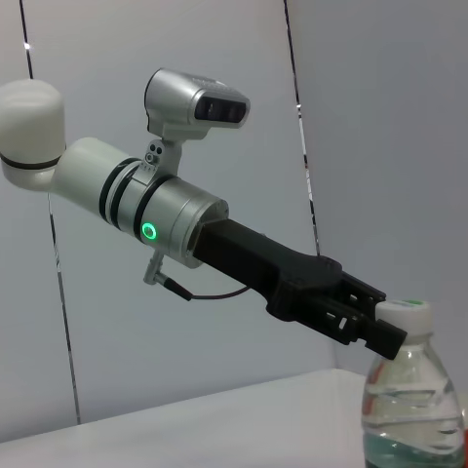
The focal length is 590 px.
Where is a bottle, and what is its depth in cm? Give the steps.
Pixel: (413, 409)
Opposite edges: (365, 384), (452, 384)
Size in pixels = 452 - 365 = 87 px
Real size ~ 5.2 cm
Depth = focal length * real size / size in pixels = 590 * 5.2 / 87 = 35.3 cm
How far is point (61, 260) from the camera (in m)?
0.83
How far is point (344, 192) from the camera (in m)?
0.85
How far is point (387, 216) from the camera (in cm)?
77.2
